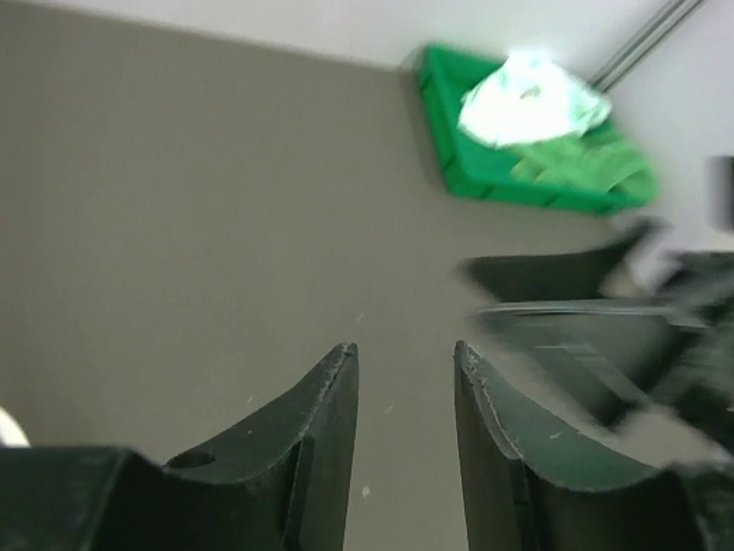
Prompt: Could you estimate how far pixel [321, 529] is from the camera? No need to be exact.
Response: Its depth is about 0.08 m.

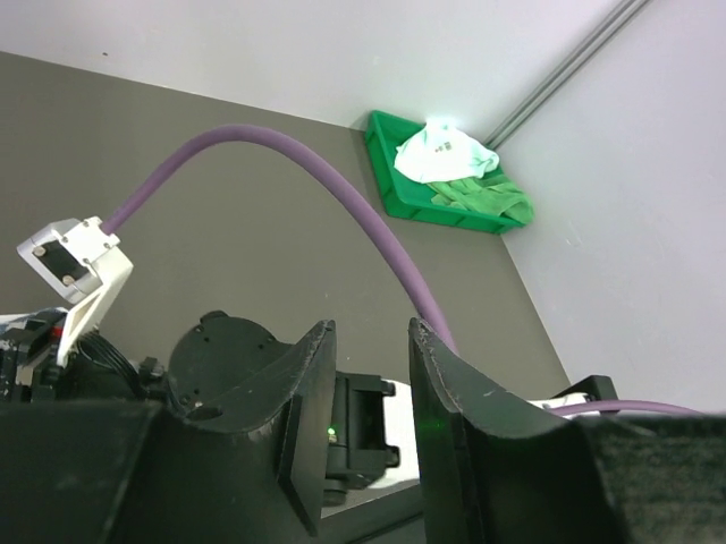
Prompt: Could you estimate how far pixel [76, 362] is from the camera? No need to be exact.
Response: Its depth is about 0.25 m.

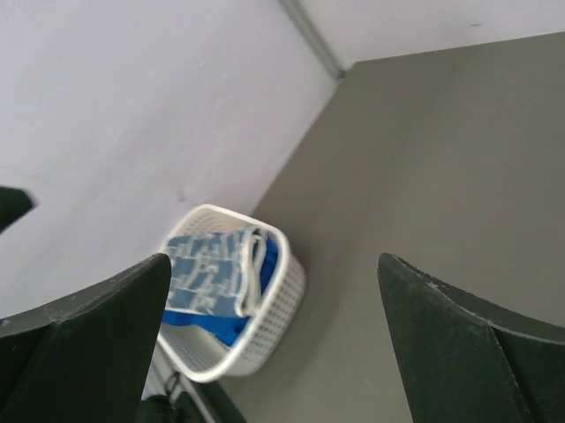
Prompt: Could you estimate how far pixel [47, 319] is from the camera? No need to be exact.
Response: Its depth is about 0.08 m.

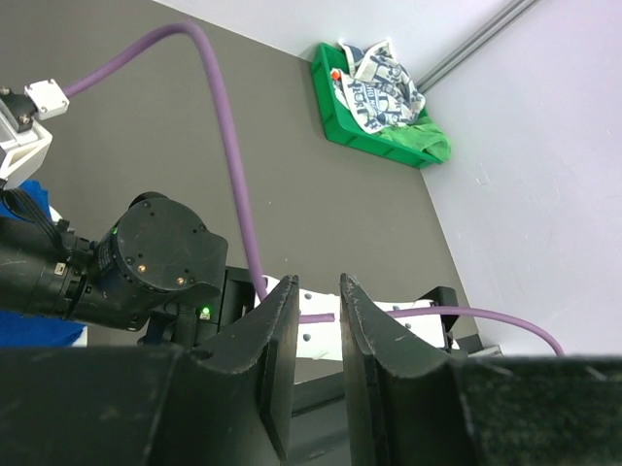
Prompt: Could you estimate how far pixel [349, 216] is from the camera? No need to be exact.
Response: Its depth is about 0.78 m.

